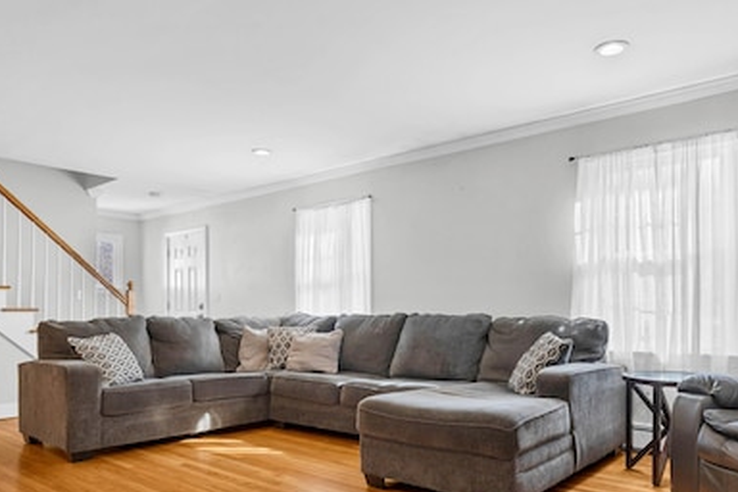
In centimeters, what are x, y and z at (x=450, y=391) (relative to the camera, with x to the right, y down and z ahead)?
(53, 94, 356)

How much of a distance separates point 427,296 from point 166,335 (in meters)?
2.32

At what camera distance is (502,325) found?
4183 mm

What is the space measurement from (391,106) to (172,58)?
1.55 m

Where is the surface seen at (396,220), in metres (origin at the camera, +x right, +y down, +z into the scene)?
(0.28, -0.23, 5.56)

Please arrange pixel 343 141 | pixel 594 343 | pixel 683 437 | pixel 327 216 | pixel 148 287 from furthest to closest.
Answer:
pixel 148 287, pixel 327 216, pixel 343 141, pixel 594 343, pixel 683 437

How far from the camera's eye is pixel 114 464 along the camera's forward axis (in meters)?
3.61

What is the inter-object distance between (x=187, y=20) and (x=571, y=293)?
10.4 ft

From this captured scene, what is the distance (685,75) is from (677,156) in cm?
52

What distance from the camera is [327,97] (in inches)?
163

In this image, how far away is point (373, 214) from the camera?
18.9ft

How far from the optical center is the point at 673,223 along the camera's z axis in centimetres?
384

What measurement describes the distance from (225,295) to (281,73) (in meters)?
4.22

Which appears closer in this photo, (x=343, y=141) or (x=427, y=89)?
(x=427, y=89)

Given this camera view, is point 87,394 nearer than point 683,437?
No

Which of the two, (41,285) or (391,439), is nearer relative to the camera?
(391,439)

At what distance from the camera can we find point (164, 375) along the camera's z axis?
183 inches

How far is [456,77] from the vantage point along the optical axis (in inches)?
150

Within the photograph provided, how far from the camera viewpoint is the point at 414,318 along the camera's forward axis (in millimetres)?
4713

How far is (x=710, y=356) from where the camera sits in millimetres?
3584

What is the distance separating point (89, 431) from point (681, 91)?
4.57 metres

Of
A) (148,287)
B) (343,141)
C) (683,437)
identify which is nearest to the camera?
(683,437)

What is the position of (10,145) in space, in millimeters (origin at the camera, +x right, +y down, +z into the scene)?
(-3242, -890, 5404)
